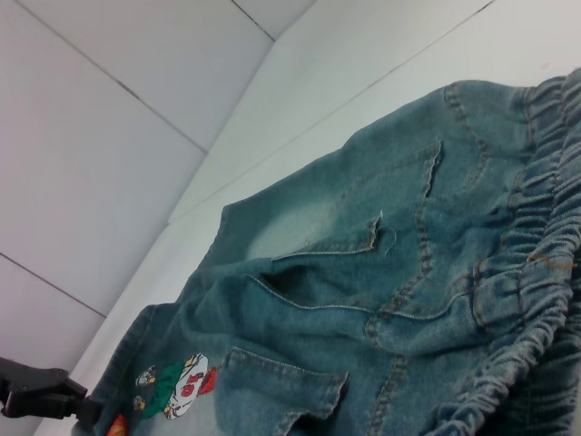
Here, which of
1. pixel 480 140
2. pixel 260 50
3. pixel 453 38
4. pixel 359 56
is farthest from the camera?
pixel 260 50

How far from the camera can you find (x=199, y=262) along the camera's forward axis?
0.71 metres

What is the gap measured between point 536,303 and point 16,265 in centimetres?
83.9

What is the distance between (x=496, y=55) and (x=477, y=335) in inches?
10.22

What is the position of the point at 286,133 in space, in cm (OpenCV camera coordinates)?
(-1.3, -11.8, 75.9)

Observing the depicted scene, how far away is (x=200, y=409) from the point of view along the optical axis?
17.32 inches

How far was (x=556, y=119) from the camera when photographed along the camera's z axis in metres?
0.28

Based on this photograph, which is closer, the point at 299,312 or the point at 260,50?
the point at 299,312

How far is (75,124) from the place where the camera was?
97.8 centimetres

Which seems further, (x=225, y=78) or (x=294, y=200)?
(x=225, y=78)

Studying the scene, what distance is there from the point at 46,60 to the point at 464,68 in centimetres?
78.8

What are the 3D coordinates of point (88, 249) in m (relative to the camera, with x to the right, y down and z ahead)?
(-0.354, 0.052, 0.946)

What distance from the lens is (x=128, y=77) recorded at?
1061 mm

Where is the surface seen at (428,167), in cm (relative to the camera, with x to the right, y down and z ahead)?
(9.0, -3.5, 37.3)

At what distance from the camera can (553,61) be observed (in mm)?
359

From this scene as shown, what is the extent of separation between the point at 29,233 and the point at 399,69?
0.65m

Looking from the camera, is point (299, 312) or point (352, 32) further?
point (352, 32)

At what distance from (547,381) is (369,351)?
0.11 meters

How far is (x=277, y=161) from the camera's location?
714 mm

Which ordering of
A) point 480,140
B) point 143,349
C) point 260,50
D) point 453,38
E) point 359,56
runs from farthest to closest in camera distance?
1. point 260,50
2. point 359,56
3. point 143,349
4. point 453,38
5. point 480,140

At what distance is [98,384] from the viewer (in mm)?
572

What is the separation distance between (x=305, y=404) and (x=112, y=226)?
741 millimetres

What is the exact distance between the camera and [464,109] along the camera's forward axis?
338 mm
